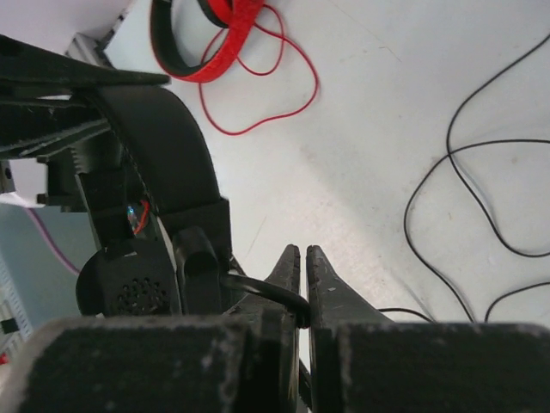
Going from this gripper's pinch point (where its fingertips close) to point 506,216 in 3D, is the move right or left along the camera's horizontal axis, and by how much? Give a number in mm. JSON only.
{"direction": "right", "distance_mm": 205}

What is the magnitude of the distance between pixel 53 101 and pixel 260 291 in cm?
13.2

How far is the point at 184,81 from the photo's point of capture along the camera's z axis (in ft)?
1.655

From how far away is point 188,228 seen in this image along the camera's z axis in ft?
0.485

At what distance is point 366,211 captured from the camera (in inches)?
15.79

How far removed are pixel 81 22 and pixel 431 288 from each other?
70.4cm

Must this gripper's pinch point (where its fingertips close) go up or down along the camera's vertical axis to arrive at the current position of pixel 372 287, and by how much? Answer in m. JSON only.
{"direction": "down", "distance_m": 0.071}

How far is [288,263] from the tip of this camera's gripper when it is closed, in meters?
0.033

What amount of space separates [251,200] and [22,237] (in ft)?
1.852

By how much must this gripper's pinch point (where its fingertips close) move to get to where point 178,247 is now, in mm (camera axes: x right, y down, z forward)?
(-48, -3, -7)

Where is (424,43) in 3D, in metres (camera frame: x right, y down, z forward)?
(0.153, -0.167, 0.366)

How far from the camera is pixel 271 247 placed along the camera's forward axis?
46.7cm

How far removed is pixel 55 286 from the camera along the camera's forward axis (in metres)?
0.720

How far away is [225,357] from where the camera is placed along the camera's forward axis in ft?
0.107

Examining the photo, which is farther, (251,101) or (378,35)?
(251,101)

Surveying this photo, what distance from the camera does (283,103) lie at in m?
0.455

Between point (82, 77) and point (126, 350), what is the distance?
0.562ft

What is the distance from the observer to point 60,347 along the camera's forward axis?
0.034 m

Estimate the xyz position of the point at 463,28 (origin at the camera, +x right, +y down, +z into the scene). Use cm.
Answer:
(18.5, -17.4, 34.6)

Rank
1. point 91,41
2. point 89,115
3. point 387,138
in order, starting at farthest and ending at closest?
1. point 91,41
2. point 387,138
3. point 89,115

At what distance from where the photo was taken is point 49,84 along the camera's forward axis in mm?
162

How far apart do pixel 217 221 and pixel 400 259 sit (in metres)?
0.279

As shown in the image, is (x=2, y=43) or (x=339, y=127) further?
(x=339, y=127)

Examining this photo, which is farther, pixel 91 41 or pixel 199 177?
pixel 91 41

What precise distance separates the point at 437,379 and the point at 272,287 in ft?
0.226

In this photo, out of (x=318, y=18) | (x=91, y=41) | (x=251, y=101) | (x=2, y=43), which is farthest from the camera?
(x=91, y=41)

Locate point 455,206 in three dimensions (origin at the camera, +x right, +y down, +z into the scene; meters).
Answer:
(0.179, 0.000, 0.352)
